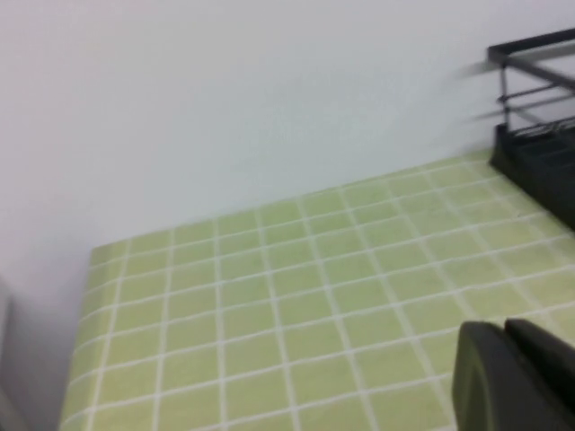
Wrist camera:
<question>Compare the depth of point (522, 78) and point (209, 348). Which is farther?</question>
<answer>Point (522, 78)</answer>
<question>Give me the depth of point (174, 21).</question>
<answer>Roughly 19.4 inches</answer>
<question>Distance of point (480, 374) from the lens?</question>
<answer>Roughly 3.6 inches</answer>
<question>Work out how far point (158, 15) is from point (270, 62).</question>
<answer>Roughly 4.5 inches</answer>
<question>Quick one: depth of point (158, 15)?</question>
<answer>Roughly 19.2 inches</answer>
